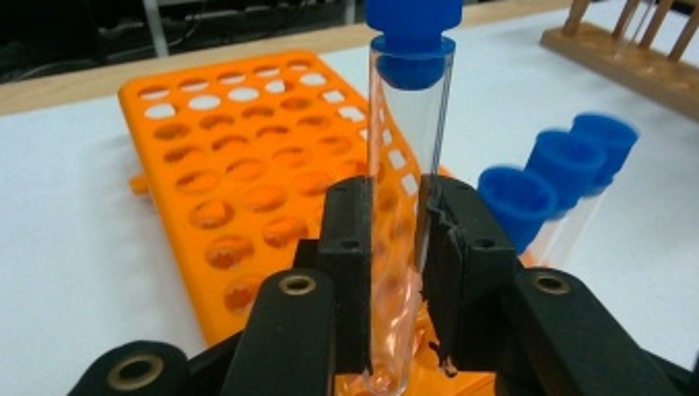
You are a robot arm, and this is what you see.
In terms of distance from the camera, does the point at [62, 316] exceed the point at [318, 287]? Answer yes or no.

Yes

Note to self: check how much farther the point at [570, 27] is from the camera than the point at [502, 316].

About 36.5 centimetres further away.

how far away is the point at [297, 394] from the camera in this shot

Roughly 5.2 centimetres.

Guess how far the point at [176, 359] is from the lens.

It's about 6.1 centimetres away.

